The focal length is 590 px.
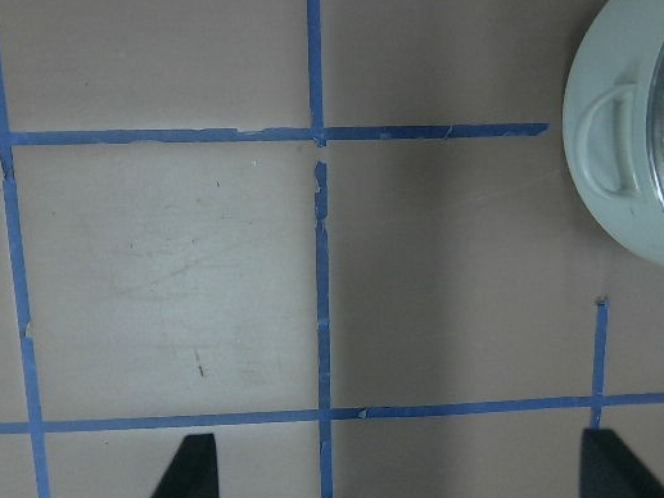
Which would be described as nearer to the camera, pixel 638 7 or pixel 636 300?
pixel 638 7

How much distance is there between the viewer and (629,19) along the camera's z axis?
376 millimetres

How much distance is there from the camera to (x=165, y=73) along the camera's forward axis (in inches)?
17.60

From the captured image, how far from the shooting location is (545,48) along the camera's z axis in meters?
0.453

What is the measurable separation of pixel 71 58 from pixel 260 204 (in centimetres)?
17.6

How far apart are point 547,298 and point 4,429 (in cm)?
46.7

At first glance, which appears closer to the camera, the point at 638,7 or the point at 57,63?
the point at 638,7

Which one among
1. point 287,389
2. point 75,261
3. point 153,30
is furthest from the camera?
point 287,389

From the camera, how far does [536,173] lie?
475mm

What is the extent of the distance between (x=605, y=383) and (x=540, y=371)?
0.201 ft

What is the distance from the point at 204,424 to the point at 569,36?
0.434 meters

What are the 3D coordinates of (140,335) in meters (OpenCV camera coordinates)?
(-0.156, 0.071, 0.492)

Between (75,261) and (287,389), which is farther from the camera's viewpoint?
(287,389)

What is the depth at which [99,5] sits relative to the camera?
43.4 centimetres

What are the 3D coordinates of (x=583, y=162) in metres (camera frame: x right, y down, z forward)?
(0.173, -0.060, 0.403)

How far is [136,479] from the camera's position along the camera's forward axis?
521 mm

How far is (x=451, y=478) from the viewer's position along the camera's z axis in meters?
0.534

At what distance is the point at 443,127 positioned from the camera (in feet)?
1.522

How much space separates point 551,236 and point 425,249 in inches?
4.16

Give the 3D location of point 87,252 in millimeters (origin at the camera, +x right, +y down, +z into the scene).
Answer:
(-192, 2, 475)

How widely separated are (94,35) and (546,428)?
0.492m

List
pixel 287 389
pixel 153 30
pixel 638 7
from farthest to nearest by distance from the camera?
pixel 287 389 → pixel 153 30 → pixel 638 7

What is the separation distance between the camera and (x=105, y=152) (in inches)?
18.04
